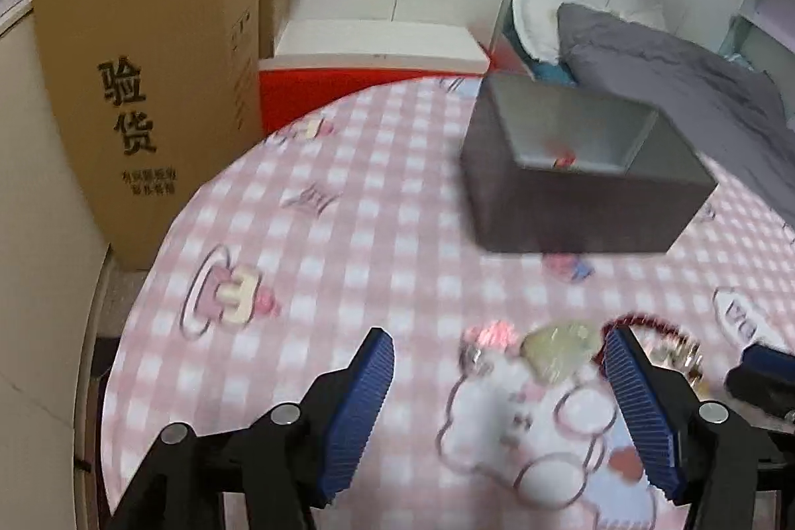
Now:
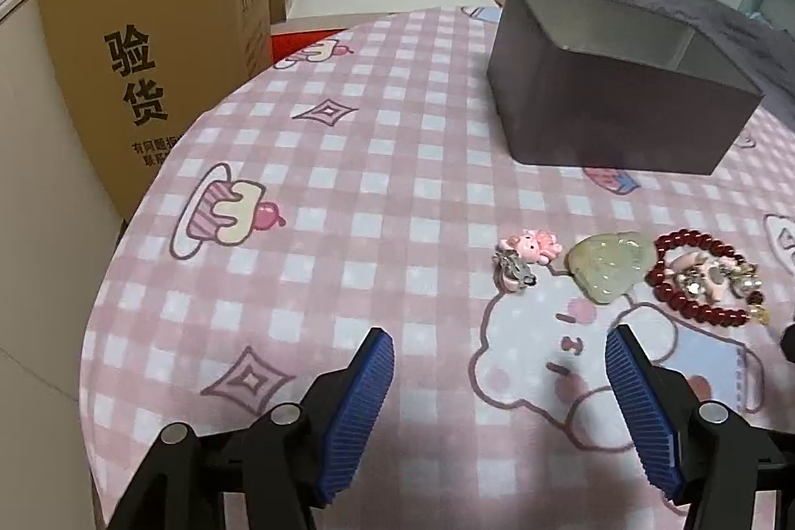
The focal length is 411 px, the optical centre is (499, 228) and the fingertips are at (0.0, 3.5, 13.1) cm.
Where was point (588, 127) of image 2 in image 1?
[549, 220]
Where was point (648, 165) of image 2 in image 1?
[606, 247]
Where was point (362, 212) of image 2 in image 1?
[346, 303]
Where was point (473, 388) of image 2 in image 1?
[439, 456]
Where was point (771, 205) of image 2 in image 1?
[723, 279]
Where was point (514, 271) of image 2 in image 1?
[476, 358]
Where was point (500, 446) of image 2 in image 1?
[461, 503]
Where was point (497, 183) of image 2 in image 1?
[464, 275]
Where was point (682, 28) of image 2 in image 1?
[645, 114]
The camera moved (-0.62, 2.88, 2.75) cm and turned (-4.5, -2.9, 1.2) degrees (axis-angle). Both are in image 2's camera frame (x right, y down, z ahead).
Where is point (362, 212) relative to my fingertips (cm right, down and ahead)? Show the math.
Match in image 1: (346, 303)
Lens distortion: too large to triangulate
Depth by eye ≈ 16.3 cm
Right of the camera ≈ -5.7 cm
Down from the camera ≈ -0.6 cm
Offset = (right, down, depth) - fingertips = (-5.7, -0.6, 16.3) - (0.0, 3.5, 13.1) = (-5.7, -4.1, 3.2) cm
Would closing now pinch that exact spot? no
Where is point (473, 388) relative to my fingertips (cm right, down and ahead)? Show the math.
Match in image 1: (439, 456)
Lens distortion: too large to triangulate
Depth by eye ≈ 12.8 cm
Right of the camera ≈ -0.9 cm
Down from the camera ≈ 5.3 cm
Offset = (right, down, depth) - fingertips = (-0.9, 5.3, 12.8) - (0.0, 3.5, 13.1) = (-0.9, 1.8, -0.3) cm
Would closing now pinch that exact spot? maybe
